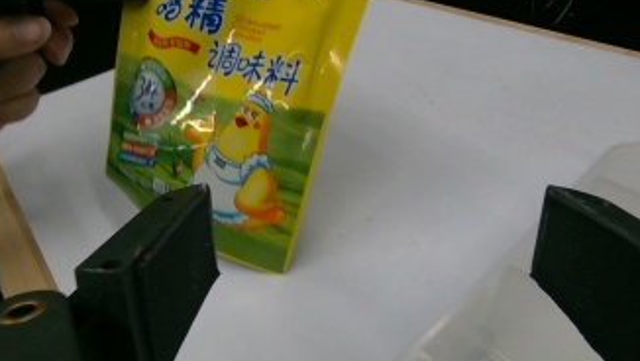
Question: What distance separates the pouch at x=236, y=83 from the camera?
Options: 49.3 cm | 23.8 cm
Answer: 23.8 cm

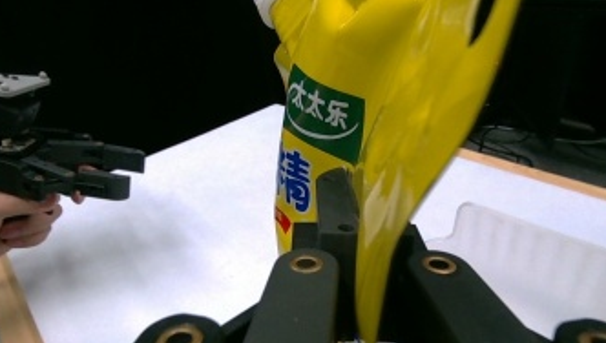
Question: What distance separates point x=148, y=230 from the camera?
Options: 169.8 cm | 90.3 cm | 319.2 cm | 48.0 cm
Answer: 48.0 cm

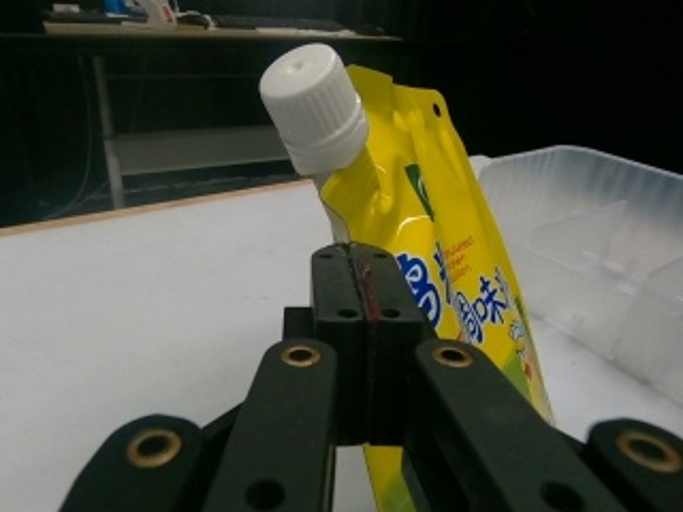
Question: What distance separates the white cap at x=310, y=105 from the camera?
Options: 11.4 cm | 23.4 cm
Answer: 11.4 cm

